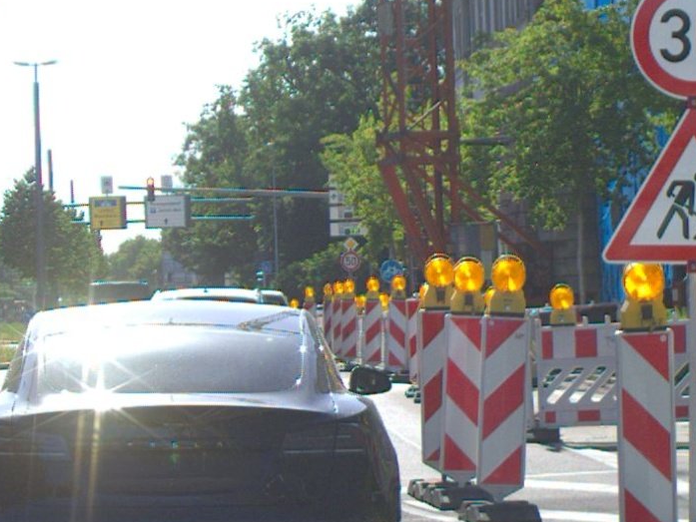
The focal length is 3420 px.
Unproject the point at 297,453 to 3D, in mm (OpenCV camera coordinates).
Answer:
(-206, 782, 13969)

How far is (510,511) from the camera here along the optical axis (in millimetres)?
20866

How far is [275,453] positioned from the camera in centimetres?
1401

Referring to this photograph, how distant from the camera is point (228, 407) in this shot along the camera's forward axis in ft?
45.7

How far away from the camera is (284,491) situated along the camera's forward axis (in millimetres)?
13698

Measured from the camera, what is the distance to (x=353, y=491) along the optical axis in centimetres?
1375

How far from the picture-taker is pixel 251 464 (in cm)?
1377

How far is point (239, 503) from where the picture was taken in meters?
13.6

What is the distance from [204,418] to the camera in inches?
542

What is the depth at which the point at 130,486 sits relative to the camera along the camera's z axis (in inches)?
536
